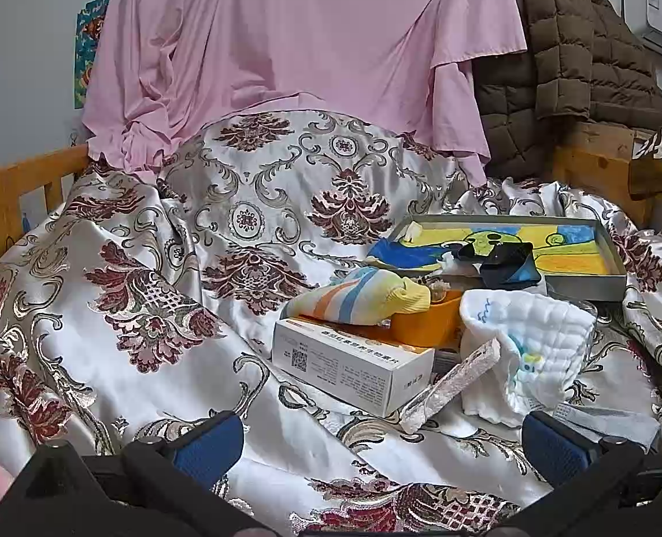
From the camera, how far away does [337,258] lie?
2.234 ft

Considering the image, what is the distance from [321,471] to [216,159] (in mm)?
685

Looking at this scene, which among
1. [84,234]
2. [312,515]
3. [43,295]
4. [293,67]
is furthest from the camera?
[293,67]

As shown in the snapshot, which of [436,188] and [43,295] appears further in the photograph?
[436,188]

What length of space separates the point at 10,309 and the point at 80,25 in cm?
120.1

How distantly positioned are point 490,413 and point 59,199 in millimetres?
811

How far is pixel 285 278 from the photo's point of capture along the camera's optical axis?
1.832ft

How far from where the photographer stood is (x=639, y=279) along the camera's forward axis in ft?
1.62

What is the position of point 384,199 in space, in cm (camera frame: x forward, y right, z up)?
(81.1, 9.9, 13.2)

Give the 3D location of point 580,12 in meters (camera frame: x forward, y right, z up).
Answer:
(0.764, 0.557, 0.628)

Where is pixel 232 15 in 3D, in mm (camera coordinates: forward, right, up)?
(1076, -301, 734)

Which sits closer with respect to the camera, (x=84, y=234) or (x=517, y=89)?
(x=84, y=234)

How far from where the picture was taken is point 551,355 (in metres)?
0.31

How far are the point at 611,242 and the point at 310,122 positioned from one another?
64.9 centimetres

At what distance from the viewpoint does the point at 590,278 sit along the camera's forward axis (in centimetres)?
45.1

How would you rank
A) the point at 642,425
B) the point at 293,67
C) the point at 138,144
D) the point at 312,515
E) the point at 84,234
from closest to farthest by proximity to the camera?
the point at 312,515, the point at 642,425, the point at 84,234, the point at 138,144, the point at 293,67

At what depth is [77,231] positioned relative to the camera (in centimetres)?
40.2

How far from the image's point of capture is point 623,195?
68.0cm

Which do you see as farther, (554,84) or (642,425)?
(554,84)

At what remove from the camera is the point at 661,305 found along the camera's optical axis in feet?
1.43

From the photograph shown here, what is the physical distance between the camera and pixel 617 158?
0.71 m

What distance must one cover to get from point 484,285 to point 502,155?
66.9 cm

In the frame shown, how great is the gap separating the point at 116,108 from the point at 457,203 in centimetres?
95.7
